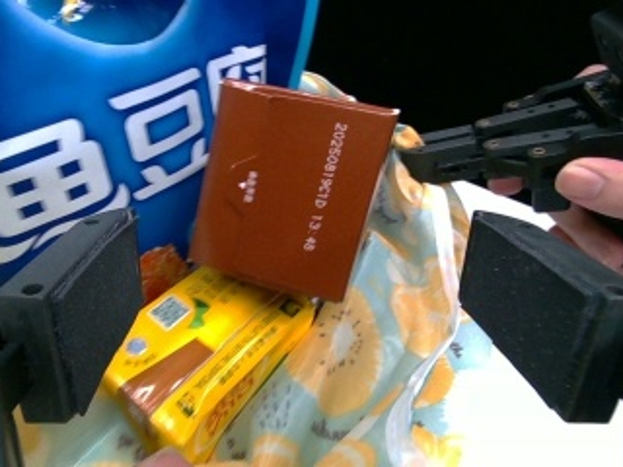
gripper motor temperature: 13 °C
Input: Quick one: depth of the surface at (579, 197)? No need to be exact. Use a full sentence.
Output: Along the camera's viewing axis, the surface at (579, 197) is 8 inches out.
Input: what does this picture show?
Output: a few packaged goods on and around a fruit-print fabric item, seen between two black gripper jaws with a person's hand off to the right.
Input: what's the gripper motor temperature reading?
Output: 13 °c
Input: Estimate how far from the lens the point at (291, 195) is. No need to be exact. Use a full sentence.
Output: The range from the camera to the point at (291, 195) is 5 inches.
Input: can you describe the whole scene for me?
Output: a reddish-brown box with a printed date code is in the middle, with a yellow pack below it and a big blue package with white chinese characters behind. they're around a light blue cloth or bag printed with fruit slices. black gripper jaws show at both sides, and a hand is next to a black mechanical device at the upper right.
